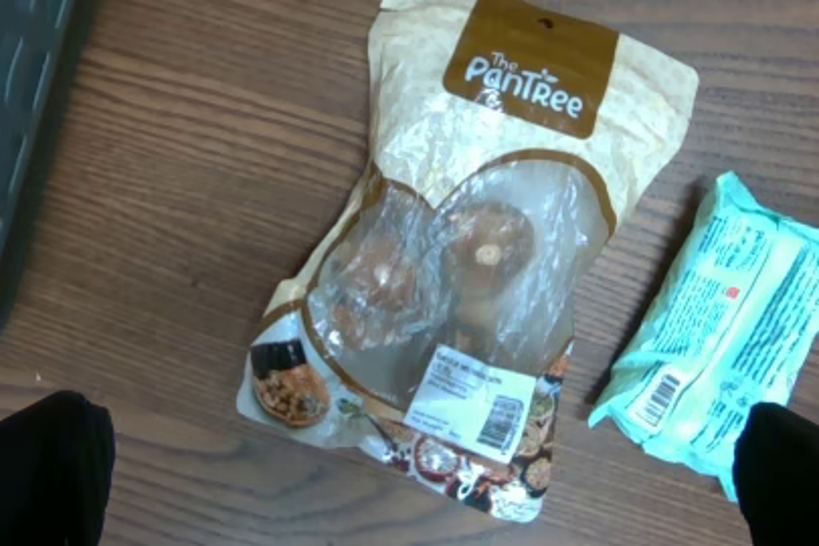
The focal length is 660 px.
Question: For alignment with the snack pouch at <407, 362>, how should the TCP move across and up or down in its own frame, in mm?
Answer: left: 4 mm, then down: 113 mm

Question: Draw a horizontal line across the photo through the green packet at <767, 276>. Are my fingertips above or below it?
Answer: below

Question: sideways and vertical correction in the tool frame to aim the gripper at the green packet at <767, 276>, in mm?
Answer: right: 152 mm, then down: 82 mm

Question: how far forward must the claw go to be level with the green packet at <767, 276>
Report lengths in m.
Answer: about 0.17 m

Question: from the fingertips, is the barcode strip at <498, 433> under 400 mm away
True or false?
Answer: true

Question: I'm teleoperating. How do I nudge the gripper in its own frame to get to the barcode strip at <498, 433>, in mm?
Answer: right: 35 mm, then down: 138 mm, then forward: 135 mm

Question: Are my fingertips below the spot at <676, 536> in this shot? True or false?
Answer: false

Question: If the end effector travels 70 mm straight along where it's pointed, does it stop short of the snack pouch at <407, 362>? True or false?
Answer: true

